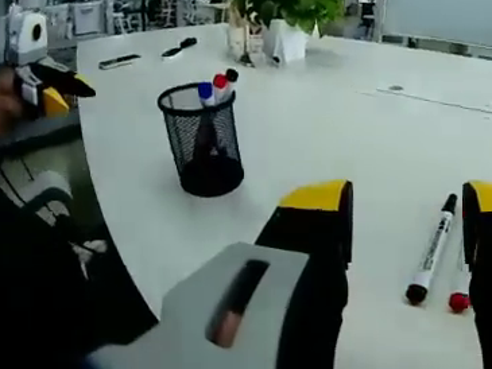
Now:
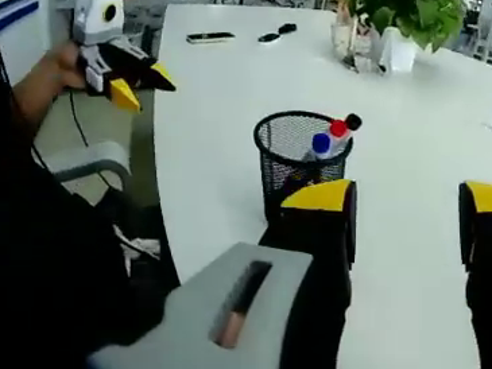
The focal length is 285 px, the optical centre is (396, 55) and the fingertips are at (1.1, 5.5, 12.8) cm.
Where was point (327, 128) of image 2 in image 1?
[211, 83]
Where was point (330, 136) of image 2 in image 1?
[213, 86]
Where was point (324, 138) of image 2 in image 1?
[208, 85]
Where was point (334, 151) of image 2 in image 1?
[218, 99]
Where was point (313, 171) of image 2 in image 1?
[209, 125]
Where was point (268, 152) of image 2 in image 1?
[170, 112]
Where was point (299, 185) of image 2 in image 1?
[207, 150]
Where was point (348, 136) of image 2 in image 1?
[230, 89]
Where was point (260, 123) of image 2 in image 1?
[162, 95]
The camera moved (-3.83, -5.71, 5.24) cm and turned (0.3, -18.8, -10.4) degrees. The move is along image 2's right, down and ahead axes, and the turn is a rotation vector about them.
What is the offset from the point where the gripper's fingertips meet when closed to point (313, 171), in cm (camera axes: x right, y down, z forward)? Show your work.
Match in image 1: (209, 125)
Lens distortion: too large to triangulate
Depth ≈ 19.7 cm
Right of the camera ≈ -6.3 cm
Down from the camera ≈ 8.9 cm
From the fingertips = (right, down, depth) - fingertips = (-6.3, 8.9, 19.7) - (1.1, 5.5, 12.8) = (-7.4, 3.4, 6.9) cm
Is that point where the fingertips would close? no
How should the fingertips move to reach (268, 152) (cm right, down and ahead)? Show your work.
Match in image 1: (170, 112)
Lens distortion: too large to triangulate
Depth ≈ 19.3 cm
Right of the camera ≈ -9.8 cm
Down from the camera ≈ 7.5 cm
From the fingertips = (right, down, depth) - fingertips = (-9.8, 7.5, 19.3) - (1.1, 5.5, 12.8) = (-10.9, 2.0, 6.5) cm
Is that point where the fingertips would close? no
